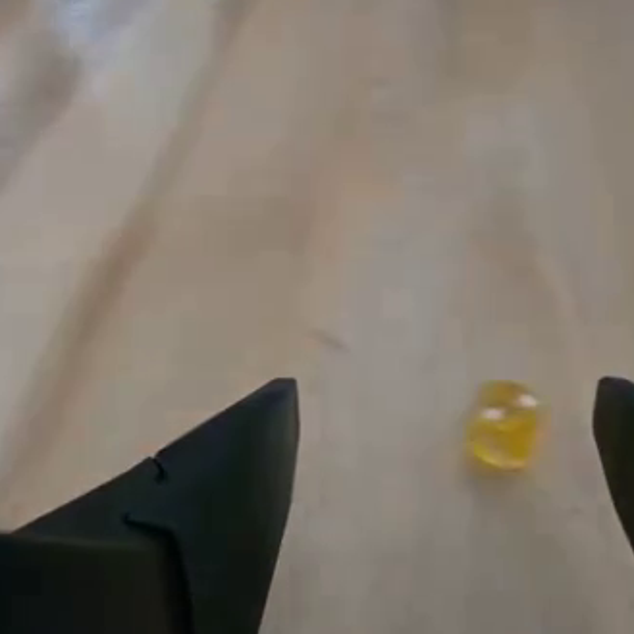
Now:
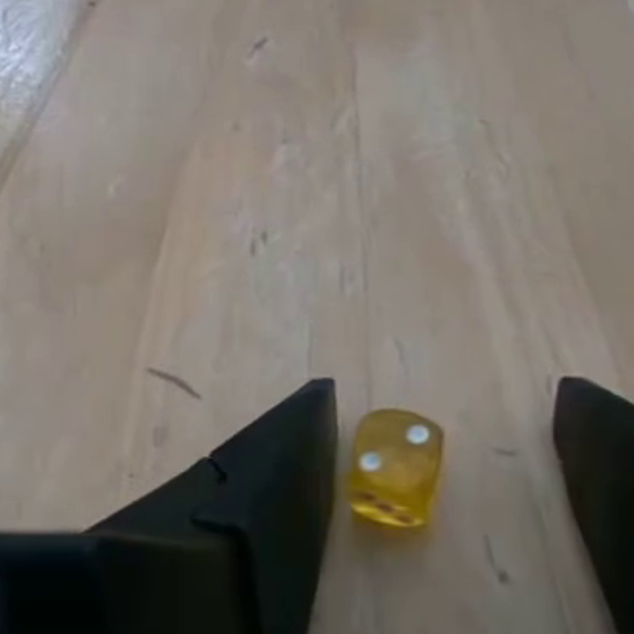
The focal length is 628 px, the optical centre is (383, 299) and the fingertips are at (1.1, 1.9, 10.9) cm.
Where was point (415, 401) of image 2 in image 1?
[512, 381]
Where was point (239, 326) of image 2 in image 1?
[379, 306]
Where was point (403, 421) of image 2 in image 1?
[514, 390]
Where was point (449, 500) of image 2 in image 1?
[546, 451]
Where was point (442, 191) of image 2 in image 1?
[530, 227]
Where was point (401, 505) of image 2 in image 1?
[507, 452]
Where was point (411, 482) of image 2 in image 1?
[516, 435]
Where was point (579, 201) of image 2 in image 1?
out of view
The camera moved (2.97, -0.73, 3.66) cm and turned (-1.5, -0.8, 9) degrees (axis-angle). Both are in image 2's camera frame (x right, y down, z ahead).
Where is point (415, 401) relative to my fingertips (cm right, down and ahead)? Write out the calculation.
Same point in image 1: (512, 381)
Lens distortion: small
Corrected for the turn = (512, 381) rotated by (1.5, 0.8, -9) degrees = (531, 343)
Parallax in x = 531 - 415 = 116 px
Pixels from centre = 531 - 383 = 148 px
Depth = (focal length * move right - pixels from centre * move ahead) / parallax = (628 * 2.97 - 148 * 3.66) / 116 = (1865.16 - 541.68) / 116 = 1323.48 / 116 = 11.4 cm
Right of the camera = (x - centre x) * depth / focal length = (415 - 383) * 11.4 / 628 = 0.6 cm
Down from the camera = (y - centre y) * depth / focal length = (401 - 299) * 11.4 / 628 = 1.9 cm
Offset = (right, down, depth) - fingertips = (0.6, 1.9, 11.4) - (1.1, 1.9, 10.9) = (-0.5, 0.0, 0.5) cm
Between the fingers? maybe
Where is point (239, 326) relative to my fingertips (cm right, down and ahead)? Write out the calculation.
Same point in image 1: (379, 306)
Lens distortion: small
Corrected for the turn = (379, 306) rotated by (1.5, 0.8, -9) degrees = (388, 289)
Parallax in x = 388 - 239 = 149 px
Pixels from centre = 388 - 383 = 5 px
Depth = (focal length * move right - pixels from centre * move ahead) / parallax = (628 * 2.97 - 5 * 3.66) / 149 = (1865.16 - 18.3) / 149 = 1846.86 / 149 = 12.4 cm
Right of the camera = (x - centre x) * depth / focal length = (239 - 383) * 12.4 / 628 = -2.8 cm
Down from the camera = (y - centre y) * depth / focal length = (326 - 299) * 12.4 / 628 = 0.5 cm
Offset = (right, down, depth) - fingertips = (-2.8, 0.5, 12.4) - (1.1, 1.9, 10.9) = (-3.9, -1.4, 1.5) cm
Between the fingers? no
